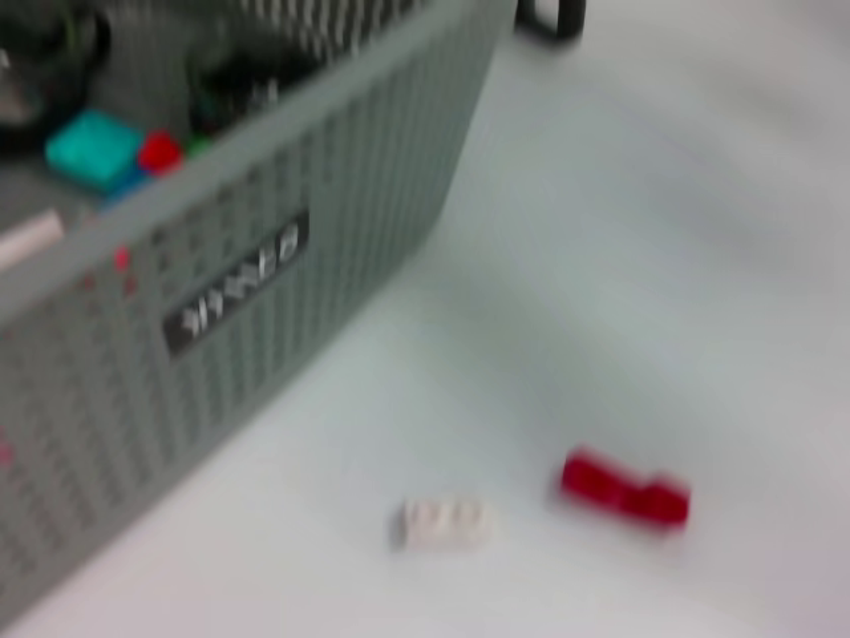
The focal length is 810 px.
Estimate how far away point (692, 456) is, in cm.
33.8
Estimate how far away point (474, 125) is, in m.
0.439
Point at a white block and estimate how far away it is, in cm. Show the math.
Location: (445, 520)
Edges: (448, 499), (448, 548)
Size in the image = 548 - 499 = 49 px
Physical size ≈ 1.8 cm
Distance from the camera = focal length * physical size / size in the image = 810 * 1.8 / 49 = 29.8 cm
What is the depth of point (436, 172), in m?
0.334
